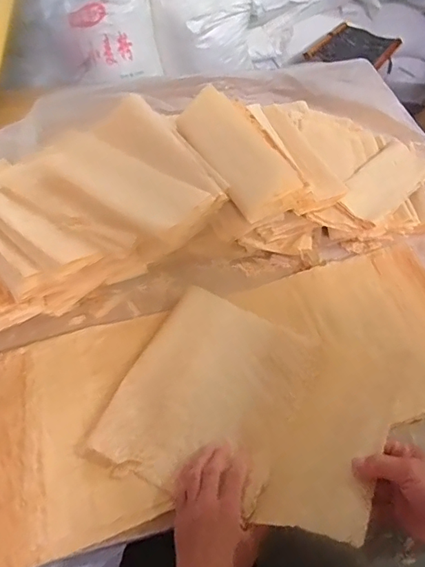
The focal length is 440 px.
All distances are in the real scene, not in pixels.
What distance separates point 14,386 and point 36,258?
17.6 centimetres

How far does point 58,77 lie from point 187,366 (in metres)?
1.295

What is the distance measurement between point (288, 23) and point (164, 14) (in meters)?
0.687

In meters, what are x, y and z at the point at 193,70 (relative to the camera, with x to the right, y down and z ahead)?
(-0.065, -0.755, 1.536)

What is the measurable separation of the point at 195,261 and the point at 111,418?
28.8 centimetres

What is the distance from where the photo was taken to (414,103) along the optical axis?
1.771 m

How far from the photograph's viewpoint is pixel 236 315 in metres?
0.700

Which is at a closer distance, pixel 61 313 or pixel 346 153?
pixel 61 313

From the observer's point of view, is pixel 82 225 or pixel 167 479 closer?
pixel 167 479

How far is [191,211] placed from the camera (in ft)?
2.201

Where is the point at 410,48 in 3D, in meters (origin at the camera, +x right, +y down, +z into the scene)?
(0.906, -1.074, 1.861)

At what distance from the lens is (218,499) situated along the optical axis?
0.536 m

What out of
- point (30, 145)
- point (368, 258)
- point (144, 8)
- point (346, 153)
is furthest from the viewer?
point (144, 8)

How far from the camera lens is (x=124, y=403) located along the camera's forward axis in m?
0.610

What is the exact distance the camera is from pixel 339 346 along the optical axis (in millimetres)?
647

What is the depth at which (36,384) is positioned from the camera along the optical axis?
650mm

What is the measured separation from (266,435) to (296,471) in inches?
2.62

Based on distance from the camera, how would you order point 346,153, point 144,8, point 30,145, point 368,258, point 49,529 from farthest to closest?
1. point 144,8
2. point 30,145
3. point 346,153
4. point 368,258
5. point 49,529

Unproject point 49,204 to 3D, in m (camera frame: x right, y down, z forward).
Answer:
(-0.247, -0.124, 0.712)

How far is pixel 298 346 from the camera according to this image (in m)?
0.668

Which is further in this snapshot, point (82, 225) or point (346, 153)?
point (346, 153)

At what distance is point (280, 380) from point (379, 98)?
33.29 inches

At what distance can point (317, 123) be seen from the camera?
2.893 ft
